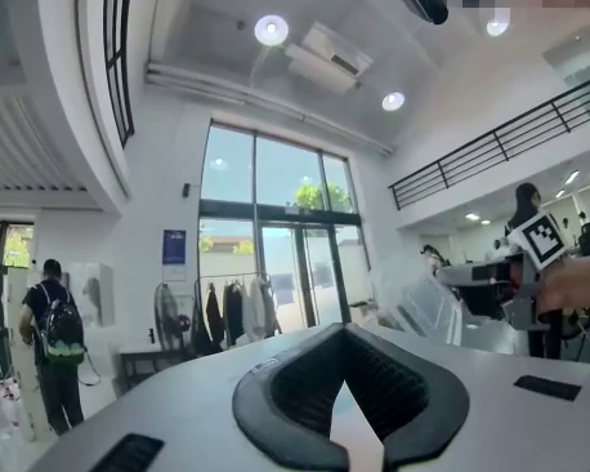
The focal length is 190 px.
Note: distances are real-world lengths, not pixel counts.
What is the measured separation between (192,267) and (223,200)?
4.225 ft

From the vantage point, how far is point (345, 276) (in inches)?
166.61

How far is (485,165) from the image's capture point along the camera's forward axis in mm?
3031

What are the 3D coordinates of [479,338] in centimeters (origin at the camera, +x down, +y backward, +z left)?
(159.9, -189.9, -263.1)

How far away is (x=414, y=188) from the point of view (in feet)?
15.880

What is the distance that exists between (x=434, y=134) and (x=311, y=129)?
11.396 ft

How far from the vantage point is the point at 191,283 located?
103.66 inches

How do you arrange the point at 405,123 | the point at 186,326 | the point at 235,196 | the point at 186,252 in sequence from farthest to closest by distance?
the point at 405,123
the point at 235,196
the point at 186,252
the point at 186,326

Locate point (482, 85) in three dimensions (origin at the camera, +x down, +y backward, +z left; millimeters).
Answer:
(-3884, -2693, -4515)

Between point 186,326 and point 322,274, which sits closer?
point 186,326

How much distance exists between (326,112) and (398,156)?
104.72 inches

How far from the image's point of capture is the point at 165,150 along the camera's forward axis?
2880 millimetres

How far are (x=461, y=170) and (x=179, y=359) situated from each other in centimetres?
633.8

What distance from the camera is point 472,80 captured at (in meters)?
2.887

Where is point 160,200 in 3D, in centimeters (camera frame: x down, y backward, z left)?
(-49.7, -270.0, 200.7)

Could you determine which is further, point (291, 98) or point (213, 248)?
point (291, 98)

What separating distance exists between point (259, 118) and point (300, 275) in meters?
3.414

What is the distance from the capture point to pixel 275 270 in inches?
140.91

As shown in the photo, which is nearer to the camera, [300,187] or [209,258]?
[209,258]

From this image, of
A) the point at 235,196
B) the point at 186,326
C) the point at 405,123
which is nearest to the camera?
the point at 186,326

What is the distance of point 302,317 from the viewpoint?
353.5cm

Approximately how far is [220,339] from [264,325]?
2.023 ft

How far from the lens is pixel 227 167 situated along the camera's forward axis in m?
3.659
